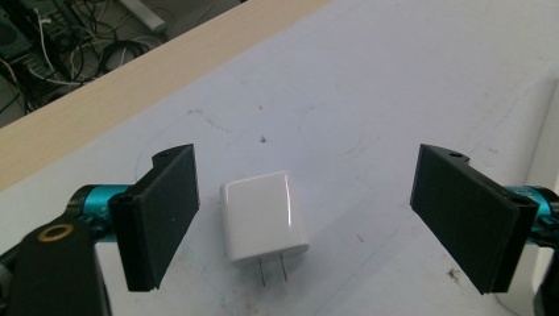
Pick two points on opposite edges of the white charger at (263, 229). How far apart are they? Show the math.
Physical size: about 4.5 cm
Edge pixels: (225, 237), (303, 222)
Size in the image = sqrt((303 - 225)^2 + (237 - 222)^2) = 79 px
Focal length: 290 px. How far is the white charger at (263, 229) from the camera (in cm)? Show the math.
Distance = focal length * physical size / size in the image = 290 * 4.5 / 79 = 16.5 cm
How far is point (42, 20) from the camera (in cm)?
108.4
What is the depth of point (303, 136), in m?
0.227
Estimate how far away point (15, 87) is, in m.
1.027
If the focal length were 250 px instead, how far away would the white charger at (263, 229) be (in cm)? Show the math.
Distance = focal length * physical size / size in the image = 250 * 4.5 / 79 = 14.2 cm
